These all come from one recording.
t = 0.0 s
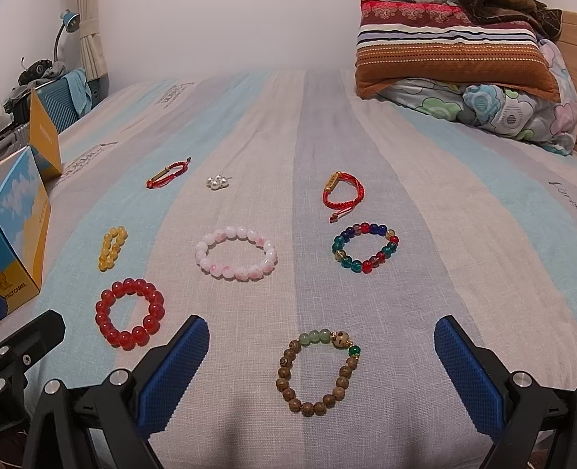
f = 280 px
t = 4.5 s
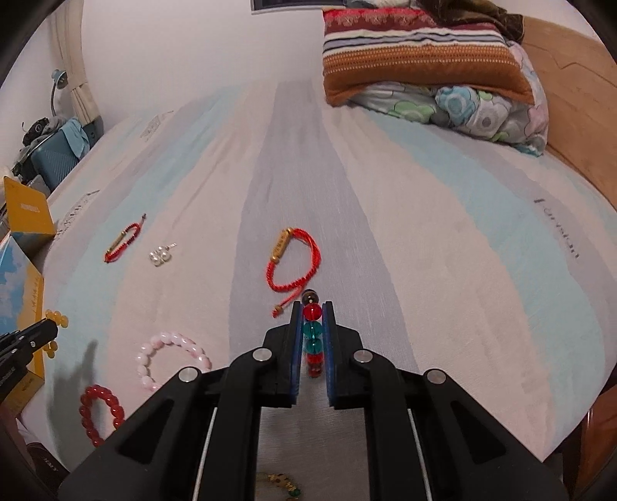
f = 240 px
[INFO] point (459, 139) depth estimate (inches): 19.6
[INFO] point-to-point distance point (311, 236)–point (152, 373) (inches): 8.3
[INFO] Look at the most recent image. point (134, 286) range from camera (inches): 8.4
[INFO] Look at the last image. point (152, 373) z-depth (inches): 6.0
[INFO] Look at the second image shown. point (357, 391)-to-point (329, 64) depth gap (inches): 20.0
